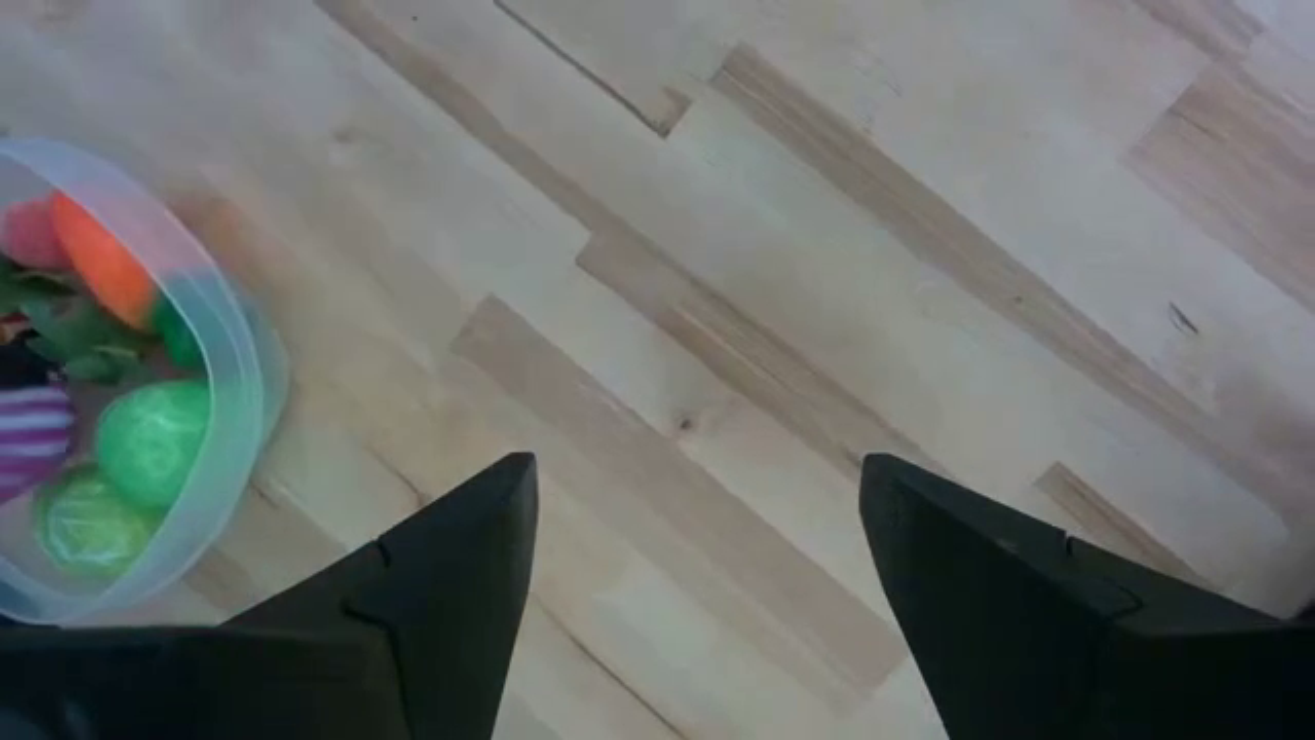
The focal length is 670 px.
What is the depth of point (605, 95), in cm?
25.0
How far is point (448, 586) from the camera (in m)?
0.07
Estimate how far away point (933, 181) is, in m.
0.23
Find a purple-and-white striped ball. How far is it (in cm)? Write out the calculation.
Position in the image: (33, 408)
Opposite edges: (36, 387), (36, 482)
Span in pixels = 482 − 387 = 95 px
Actual span ≈ 3.6 cm
Distance from the camera = focal length × actual span / span in pixels = 670 × 3.6 / 95 = 25.4 cm
